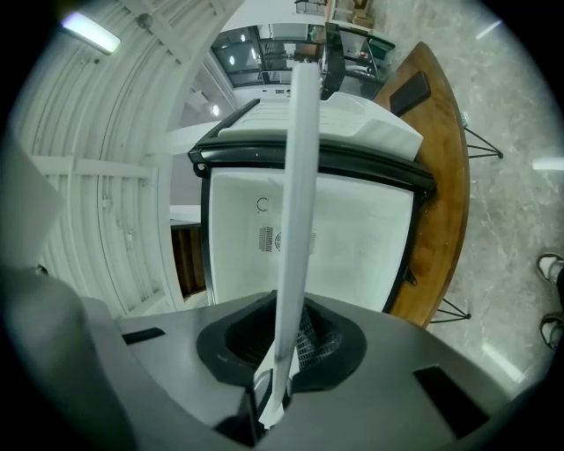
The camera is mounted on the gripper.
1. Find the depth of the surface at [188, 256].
73 inches
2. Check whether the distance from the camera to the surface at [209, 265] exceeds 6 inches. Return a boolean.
true
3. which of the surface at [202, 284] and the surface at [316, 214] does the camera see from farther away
the surface at [202, 284]
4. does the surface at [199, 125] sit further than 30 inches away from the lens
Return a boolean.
true
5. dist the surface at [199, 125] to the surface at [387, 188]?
64 inches
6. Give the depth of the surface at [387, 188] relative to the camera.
8 inches
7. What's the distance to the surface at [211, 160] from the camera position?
8 inches
